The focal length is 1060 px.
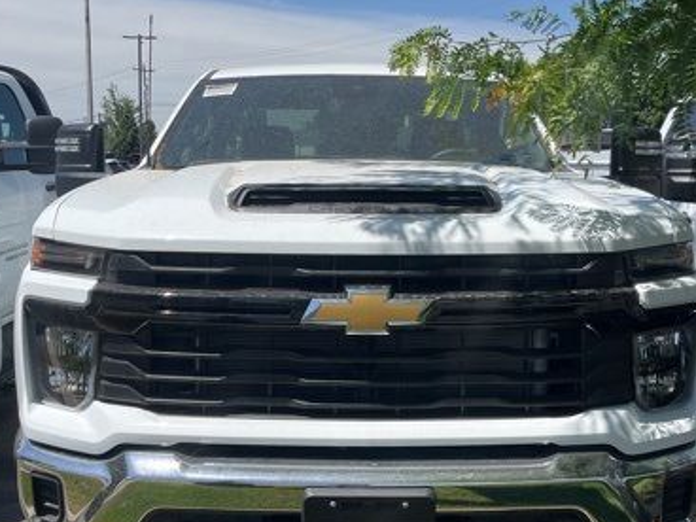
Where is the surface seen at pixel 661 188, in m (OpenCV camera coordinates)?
(1.26, -0.29, 4.27)

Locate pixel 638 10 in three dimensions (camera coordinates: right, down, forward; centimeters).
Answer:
(57, -49, 212)

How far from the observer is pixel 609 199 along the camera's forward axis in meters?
3.52

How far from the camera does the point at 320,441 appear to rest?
2.99 meters

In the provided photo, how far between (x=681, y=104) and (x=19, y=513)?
154 inches

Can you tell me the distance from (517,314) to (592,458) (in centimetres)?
47

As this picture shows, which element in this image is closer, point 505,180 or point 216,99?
point 505,180

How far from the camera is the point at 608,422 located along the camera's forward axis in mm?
3051

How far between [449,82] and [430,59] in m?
0.07

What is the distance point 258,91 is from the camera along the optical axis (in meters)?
5.06

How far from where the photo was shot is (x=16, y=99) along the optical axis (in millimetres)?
6813

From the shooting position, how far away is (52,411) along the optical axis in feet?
10.5

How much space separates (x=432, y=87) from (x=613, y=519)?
136 cm

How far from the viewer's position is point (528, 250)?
307 centimetres

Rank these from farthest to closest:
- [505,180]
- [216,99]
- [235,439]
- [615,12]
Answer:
[216,99] > [505,180] > [235,439] > [615,12]

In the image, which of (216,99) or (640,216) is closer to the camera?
(640,216)

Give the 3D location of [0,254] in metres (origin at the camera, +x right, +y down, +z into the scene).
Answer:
(-1.91, -0.03, 5.87)

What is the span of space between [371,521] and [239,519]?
382 millimetres

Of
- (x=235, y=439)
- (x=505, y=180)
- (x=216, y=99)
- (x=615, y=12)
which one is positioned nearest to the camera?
(x=615, y=12)

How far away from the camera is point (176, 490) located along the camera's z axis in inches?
116

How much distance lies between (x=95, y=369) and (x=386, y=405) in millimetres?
878

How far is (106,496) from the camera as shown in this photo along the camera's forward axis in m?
3.01
